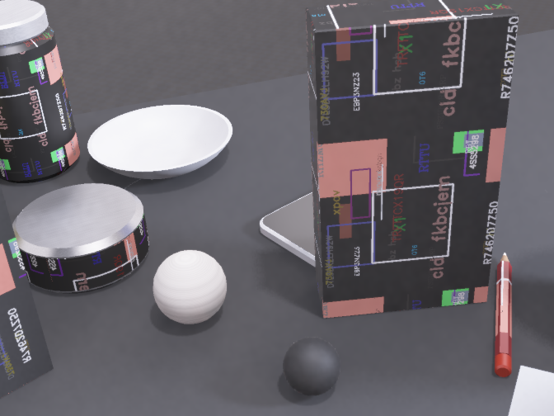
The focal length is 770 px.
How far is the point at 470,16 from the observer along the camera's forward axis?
0.363 m

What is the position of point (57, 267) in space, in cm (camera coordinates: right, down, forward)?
(-13.4, 3.6, 47.1)

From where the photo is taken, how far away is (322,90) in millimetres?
375

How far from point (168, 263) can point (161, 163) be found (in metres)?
0.193

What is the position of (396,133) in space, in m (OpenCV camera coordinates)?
(0.060, -0.038, 0.391)

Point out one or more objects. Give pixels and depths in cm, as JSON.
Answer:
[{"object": "pencil", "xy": [504, 319], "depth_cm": 43.1}, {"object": "jar", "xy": [19, 88], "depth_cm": 56.4}, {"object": "ball", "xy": [190, 286], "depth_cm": 42.9}, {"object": "box", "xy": [406, 149], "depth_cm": 39.7}]

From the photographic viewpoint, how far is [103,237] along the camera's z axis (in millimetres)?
475

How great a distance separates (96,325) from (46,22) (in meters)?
0.246

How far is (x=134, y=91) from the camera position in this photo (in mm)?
2708

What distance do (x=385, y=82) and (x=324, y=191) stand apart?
0.066 metres

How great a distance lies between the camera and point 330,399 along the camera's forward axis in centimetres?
39.9

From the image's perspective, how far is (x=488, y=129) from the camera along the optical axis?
1.293ft

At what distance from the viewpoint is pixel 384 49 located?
0.367 m

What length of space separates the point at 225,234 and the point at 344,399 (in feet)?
0.563

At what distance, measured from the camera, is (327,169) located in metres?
0.399
